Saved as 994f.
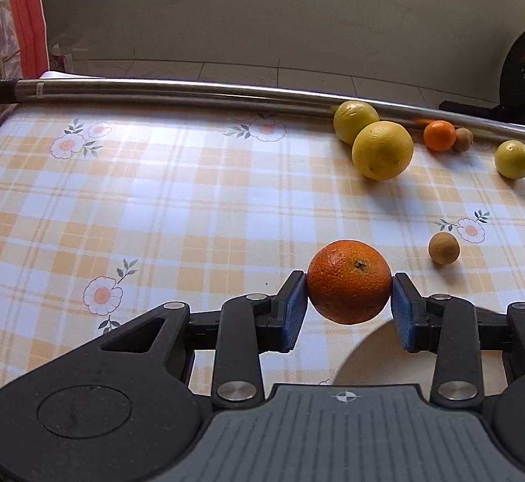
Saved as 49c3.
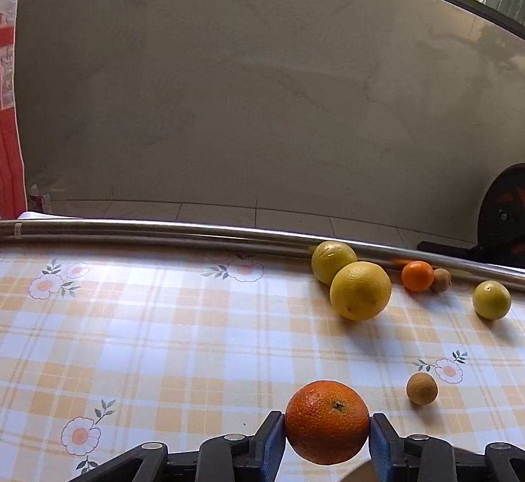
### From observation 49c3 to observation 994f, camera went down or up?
Down.

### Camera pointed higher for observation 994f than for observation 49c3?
No.

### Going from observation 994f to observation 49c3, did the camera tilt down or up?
Up.

